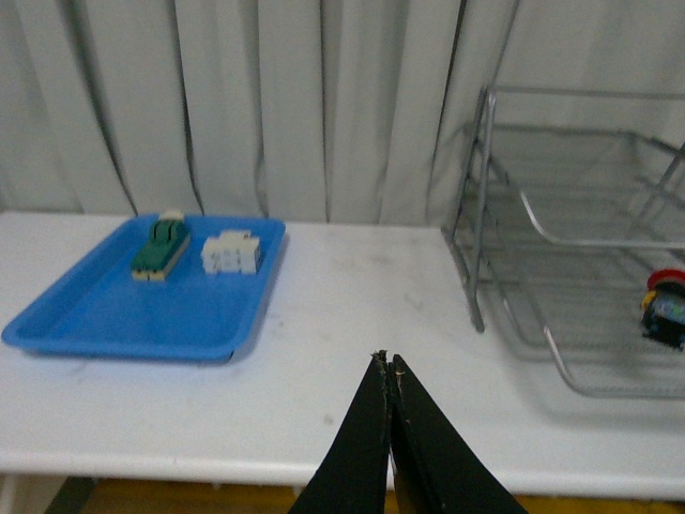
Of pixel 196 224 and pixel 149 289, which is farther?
pixel 196 224

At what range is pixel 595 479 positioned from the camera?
36.1cm

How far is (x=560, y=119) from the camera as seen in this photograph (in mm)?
631

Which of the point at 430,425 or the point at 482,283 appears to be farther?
the point at 482,283

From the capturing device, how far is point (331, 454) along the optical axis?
68 millimetres

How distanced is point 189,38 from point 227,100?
9.3 cm

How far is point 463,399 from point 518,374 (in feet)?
0.253

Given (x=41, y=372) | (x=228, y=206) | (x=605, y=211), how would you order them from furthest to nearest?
(x=228, y=206), (x=605, y=211), (x=41, y=372)

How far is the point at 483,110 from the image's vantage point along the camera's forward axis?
0.558 metres

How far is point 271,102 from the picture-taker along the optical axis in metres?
0.633

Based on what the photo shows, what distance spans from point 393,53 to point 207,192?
37.2 centimetres

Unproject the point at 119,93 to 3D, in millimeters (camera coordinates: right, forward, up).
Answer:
(-336, 637, 255)

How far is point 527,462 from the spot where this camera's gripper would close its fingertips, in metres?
0.349

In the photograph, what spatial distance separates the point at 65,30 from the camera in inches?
23.11

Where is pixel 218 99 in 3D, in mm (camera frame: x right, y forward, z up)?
(-185, 638, 246)

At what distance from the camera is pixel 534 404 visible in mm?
428

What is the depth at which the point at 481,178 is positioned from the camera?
52.4cm

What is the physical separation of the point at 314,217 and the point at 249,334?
30.1 cm

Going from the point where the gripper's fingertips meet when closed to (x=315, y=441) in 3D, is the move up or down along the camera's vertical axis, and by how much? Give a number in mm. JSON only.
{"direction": "down", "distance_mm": 140}

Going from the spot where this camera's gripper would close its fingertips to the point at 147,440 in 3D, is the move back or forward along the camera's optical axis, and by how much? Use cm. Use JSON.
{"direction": "forward", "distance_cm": 27.8}

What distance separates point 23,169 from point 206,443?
2.093 feet

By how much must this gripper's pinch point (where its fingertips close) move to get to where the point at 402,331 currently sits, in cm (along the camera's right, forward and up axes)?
(6.5, 41.9, -6.2)

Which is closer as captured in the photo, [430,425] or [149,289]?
[430,425]

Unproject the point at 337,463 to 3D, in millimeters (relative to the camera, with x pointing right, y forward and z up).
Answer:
(-1, 66, -31)

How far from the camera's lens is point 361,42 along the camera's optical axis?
0.589 m

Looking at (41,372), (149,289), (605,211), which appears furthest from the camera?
(605,211)

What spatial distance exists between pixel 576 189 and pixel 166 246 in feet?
2.124
